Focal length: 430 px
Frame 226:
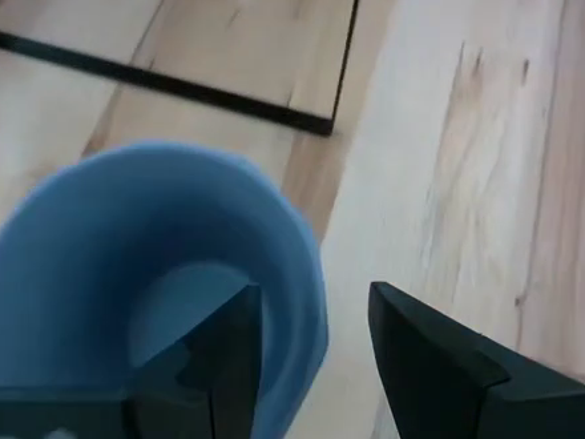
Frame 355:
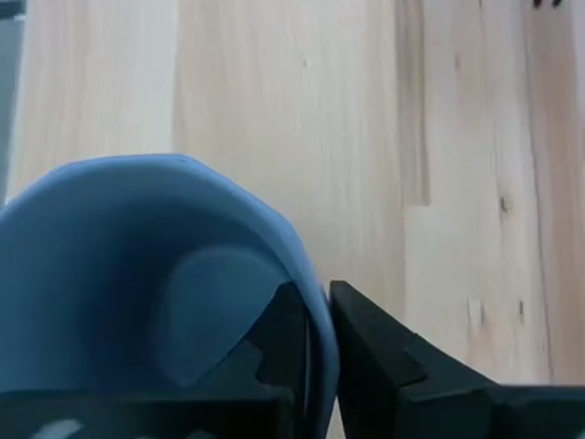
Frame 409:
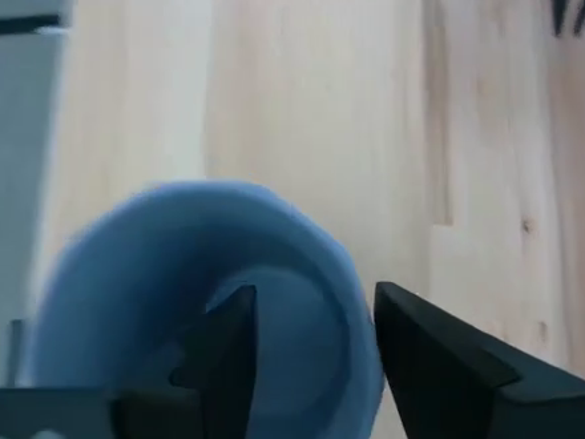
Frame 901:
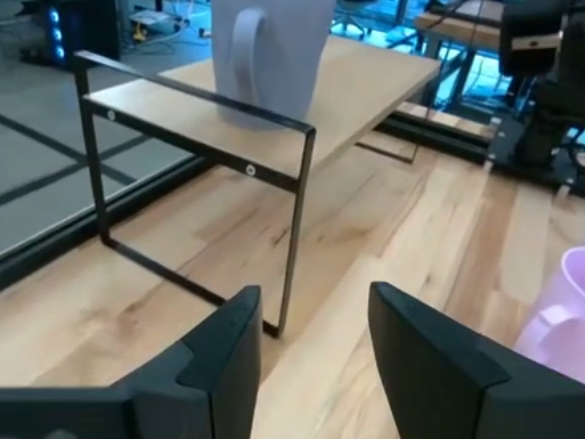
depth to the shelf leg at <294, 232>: 296 millimeters
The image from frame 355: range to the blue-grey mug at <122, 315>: 140 millimeters
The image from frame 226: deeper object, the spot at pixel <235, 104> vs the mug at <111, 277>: The spot at pixel <235, 104>
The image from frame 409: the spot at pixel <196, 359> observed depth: 65 millimeters
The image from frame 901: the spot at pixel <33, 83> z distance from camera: 2890 millimeters
